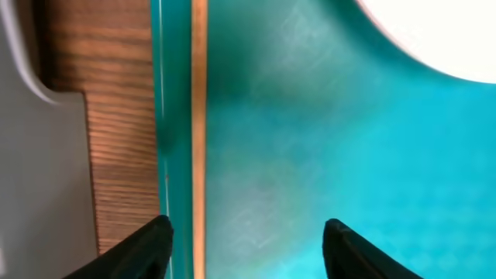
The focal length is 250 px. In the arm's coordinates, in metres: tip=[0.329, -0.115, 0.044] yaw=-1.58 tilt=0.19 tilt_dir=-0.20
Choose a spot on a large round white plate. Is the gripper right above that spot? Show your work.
Large round white plate: pixel (442, 30)
Where the gripper would land: (244, 177)
Offset right in the image ≈ 0.091 m
Offset up in the image ≈ 0.077 m
Image right, in the arm's axes = (cos(yaw), sin(yaw)) = (cos(-1.58), sin(-1.58)) = (-0.009, -1.000)
Image up, in the arm's axes = (-sin(yaw), cos(yaw)) = (1.000, -0.009)
Move = offset right × image right + offset up × image up = 0.091 × (-0.009, -1.000) + 0.077 × (1.000, -0.009) = (0.076, -0.092) m
New position = tip + move = (0.329, -0.115) + (0.076, -0.092) = (0.405, -0.207) m
Length of the move = √(0.076² + (-0.092)²) = 0.119 m
Lined up (within 0.02 m)? 0.119 ≥ 0.02, so no
